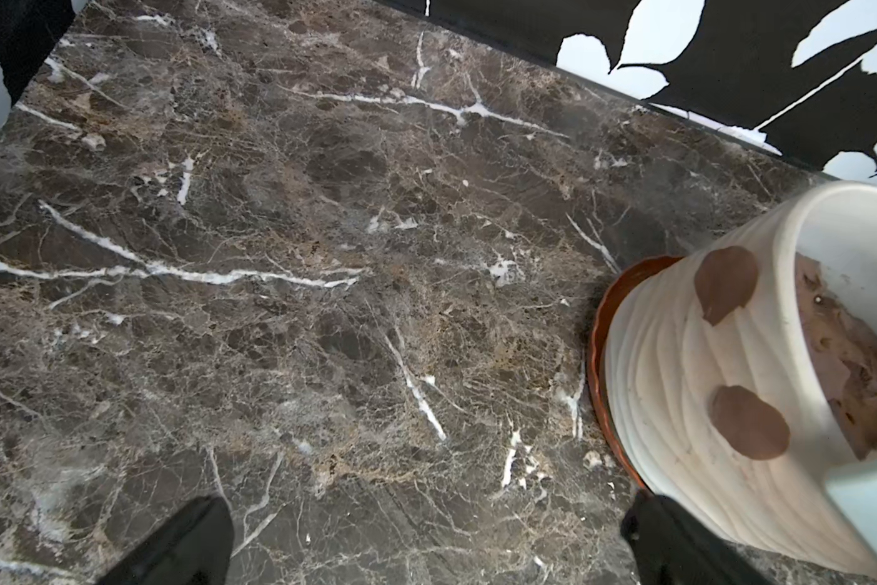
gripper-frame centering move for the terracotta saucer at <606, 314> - Right: 150 mm / down: 100 mm
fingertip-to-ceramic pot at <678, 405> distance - 220 mm
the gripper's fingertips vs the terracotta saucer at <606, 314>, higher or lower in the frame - Lower
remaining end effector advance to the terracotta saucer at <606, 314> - 241 mm
